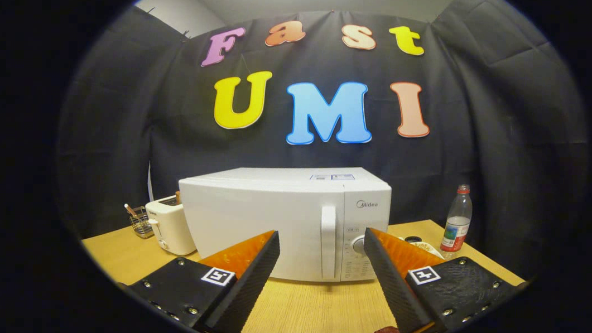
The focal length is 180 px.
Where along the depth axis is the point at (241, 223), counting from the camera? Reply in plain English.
The point at (241, 223) sits about 295 millimetres away.
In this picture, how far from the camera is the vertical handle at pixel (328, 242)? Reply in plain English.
I'd estimate 248 millimetres.
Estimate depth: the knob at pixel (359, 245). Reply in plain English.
Maybe 250 millimetres.
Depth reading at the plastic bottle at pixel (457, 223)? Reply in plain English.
The plastic bottle at pixel (457, 223) sits about 253 millimetres away.
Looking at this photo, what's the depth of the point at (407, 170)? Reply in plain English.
Roughly 631 millimetres from the viewpoint.
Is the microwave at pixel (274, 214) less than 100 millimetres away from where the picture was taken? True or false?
False.
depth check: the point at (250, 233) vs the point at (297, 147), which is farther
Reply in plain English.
The point at (297, 147) lies farther out.
